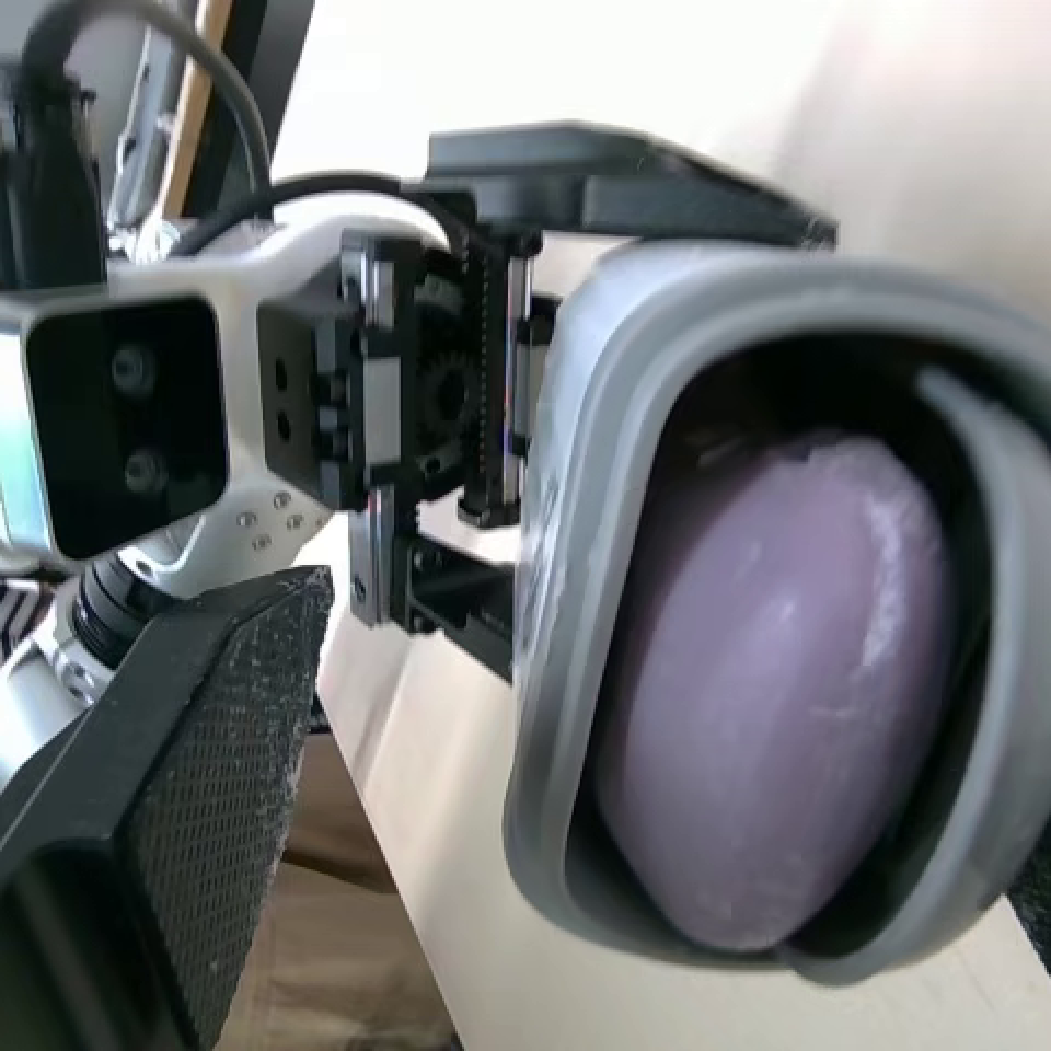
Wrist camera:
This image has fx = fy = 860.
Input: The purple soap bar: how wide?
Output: Maybe 24 mm.
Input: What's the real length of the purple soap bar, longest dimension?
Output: About 41 mm, I think.
